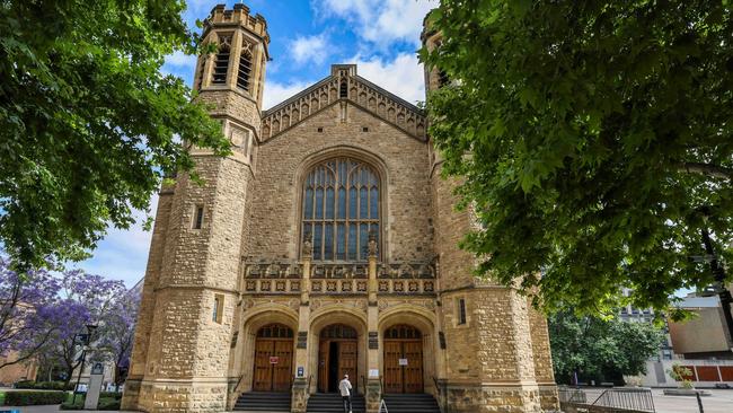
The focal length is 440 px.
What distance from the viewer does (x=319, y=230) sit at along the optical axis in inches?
786

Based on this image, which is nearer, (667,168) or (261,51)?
(667,168)

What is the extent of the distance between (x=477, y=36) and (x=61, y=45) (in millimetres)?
4743

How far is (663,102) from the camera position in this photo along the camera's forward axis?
4.16 m

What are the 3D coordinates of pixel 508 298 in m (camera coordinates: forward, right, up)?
(15.55, 4.98, -3.23)

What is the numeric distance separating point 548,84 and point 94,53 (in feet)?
20.8

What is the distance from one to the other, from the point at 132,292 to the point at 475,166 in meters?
31.5

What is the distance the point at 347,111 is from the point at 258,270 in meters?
8.85

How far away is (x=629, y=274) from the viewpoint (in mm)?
8125

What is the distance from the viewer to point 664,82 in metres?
4.30

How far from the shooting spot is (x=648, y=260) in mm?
6938

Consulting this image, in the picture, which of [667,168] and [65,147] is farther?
[65,147]

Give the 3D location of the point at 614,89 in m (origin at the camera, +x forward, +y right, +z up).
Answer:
(4.17, 2.33, 1.10)

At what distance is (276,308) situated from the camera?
17.1 meters

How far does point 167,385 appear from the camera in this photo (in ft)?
47.1

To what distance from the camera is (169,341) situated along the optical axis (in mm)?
14875

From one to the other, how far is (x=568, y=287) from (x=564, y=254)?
660mm

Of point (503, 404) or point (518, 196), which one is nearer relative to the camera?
point (518, 196)

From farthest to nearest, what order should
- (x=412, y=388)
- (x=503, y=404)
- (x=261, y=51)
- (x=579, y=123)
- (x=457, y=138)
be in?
1. (x=261, y=51)
2. (x=412, y=388)
3. (x=503, y=404)
4. (x=457, y=138)
5. (x=579, y=123)

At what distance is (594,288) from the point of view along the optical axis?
26.0 feet

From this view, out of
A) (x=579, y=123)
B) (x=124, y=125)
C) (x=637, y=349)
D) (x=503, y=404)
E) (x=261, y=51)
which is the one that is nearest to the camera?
(x=579, y=123)

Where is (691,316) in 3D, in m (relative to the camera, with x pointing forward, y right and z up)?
(8.16, 6.00, -2.03)

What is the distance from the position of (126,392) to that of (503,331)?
13583 millimetres
